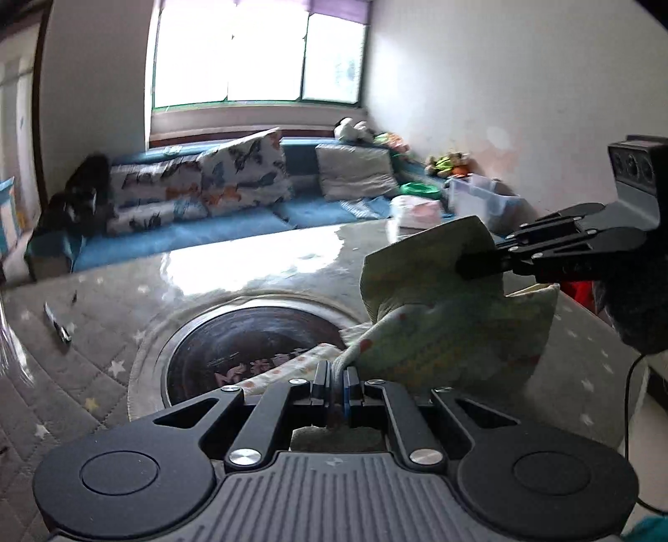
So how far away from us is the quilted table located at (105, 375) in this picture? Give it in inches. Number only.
10.6
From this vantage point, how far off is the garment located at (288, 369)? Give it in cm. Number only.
30.9
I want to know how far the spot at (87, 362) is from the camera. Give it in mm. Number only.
278
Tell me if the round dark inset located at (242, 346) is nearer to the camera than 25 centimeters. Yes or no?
no
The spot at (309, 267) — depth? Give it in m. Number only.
0.511
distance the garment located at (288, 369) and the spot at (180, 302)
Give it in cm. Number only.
20.7
